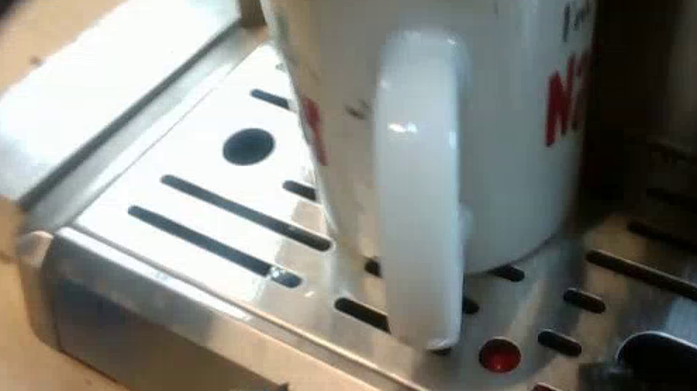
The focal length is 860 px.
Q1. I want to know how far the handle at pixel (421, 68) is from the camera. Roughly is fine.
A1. 16 centimeters.

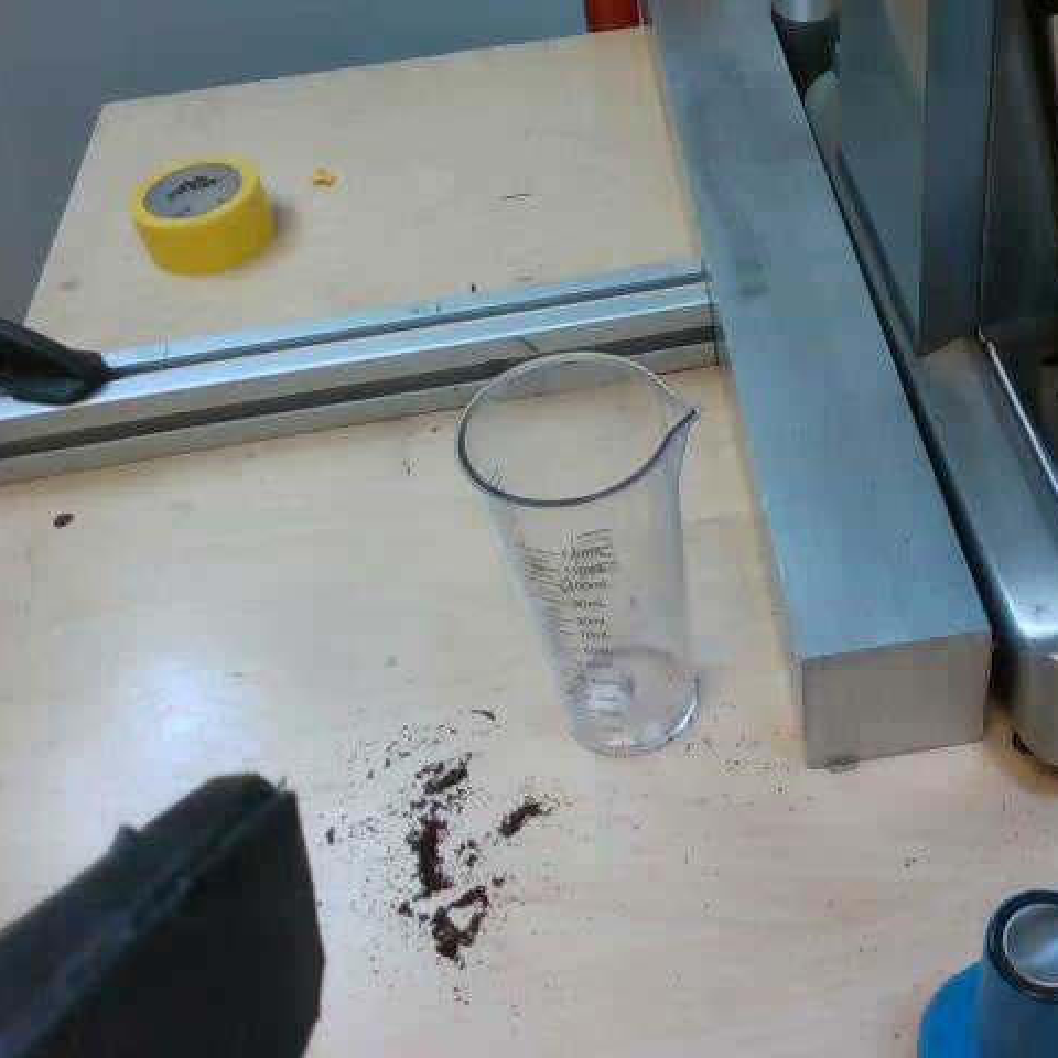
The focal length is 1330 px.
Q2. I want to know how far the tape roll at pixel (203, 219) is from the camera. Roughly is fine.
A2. 56 centimeters.

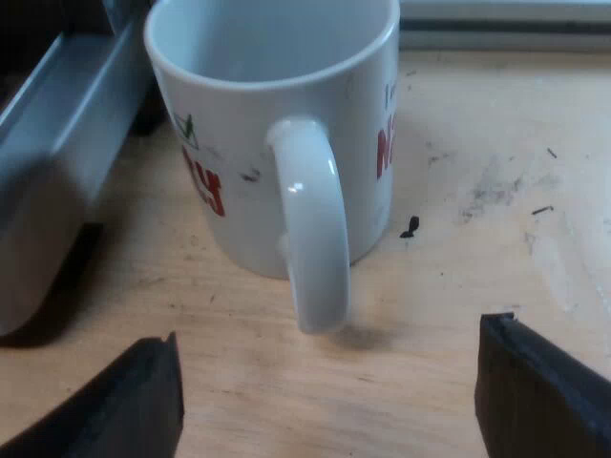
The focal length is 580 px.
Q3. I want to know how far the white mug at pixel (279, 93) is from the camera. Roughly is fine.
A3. 17 centimeters.

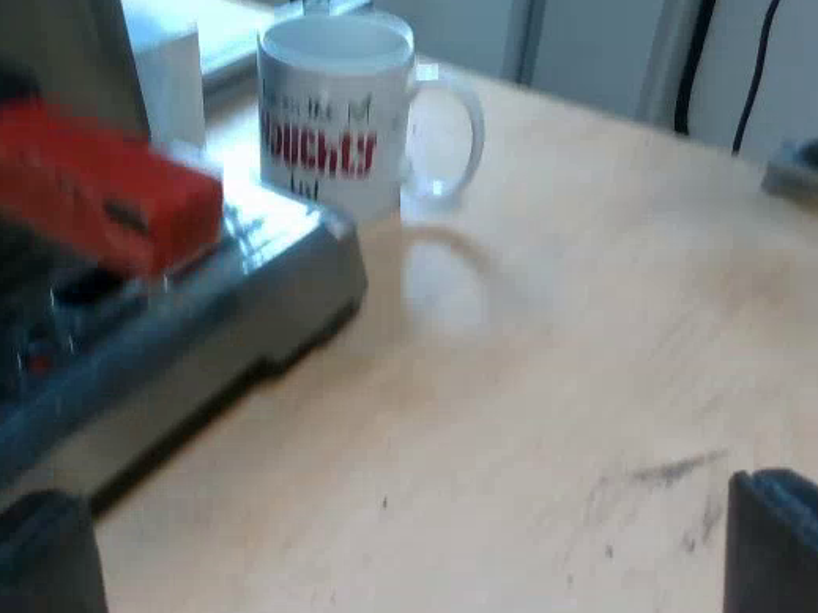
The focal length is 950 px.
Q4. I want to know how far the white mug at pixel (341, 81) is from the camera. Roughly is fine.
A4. 47 centimeters.

